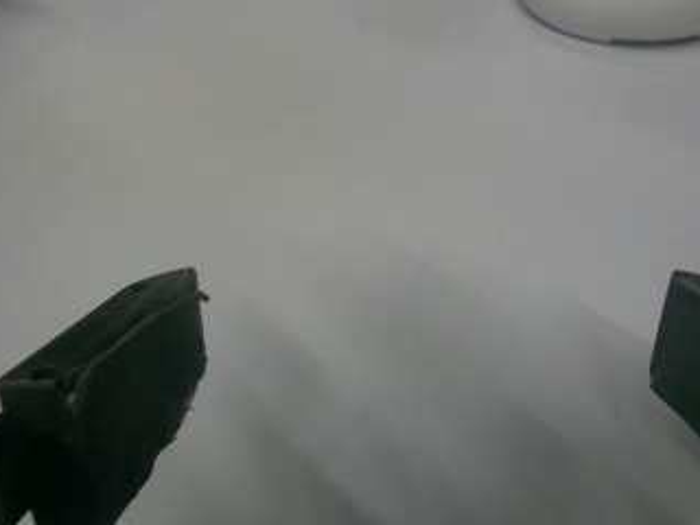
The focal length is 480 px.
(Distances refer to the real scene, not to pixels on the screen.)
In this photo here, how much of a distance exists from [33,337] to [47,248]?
0.040m

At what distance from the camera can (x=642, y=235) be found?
0.484 feet

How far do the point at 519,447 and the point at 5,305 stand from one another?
0.167 metres

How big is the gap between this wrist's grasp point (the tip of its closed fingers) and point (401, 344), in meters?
0.029

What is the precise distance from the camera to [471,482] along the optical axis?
0.360ft

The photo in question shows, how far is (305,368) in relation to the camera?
0.134m

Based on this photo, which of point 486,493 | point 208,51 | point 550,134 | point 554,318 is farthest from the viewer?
point 208,51

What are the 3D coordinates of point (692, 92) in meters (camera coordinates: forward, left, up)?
(0.189, -0.143, 0.071)

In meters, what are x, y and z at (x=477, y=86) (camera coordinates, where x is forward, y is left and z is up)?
(0.211, -0.058, 0.079)

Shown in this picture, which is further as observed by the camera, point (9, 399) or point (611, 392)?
point (611, 392)

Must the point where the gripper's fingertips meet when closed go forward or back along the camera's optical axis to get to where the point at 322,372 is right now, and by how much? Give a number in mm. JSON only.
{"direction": "forward", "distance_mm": 21}

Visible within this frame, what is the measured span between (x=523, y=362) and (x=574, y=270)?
0.121 ft

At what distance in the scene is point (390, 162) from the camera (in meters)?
0.185

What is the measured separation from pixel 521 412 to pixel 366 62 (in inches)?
7.24

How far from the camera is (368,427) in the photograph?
4.78 inches

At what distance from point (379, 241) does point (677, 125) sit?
128mm

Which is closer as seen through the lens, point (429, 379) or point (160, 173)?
point (429, 379)

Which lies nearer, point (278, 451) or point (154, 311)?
point (154, 311)

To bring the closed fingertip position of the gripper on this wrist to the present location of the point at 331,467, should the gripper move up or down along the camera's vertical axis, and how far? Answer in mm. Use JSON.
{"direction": "down", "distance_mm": 44}

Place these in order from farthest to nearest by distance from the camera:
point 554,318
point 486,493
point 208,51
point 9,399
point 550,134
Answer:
point 208,51 → point 550,134 → point 554,318 → point 486,493 → point 9,399

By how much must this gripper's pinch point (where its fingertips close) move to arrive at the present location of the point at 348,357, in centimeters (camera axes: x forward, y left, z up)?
(2.3, 1.6, -2.0)

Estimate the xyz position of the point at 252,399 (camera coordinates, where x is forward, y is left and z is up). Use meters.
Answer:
(0.131, 0.026, -0.037)

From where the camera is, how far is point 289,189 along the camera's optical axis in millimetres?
183

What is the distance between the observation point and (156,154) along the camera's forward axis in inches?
8.20

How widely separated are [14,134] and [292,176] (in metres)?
0.144

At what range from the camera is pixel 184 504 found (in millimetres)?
116

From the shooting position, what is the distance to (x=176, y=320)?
0.078m
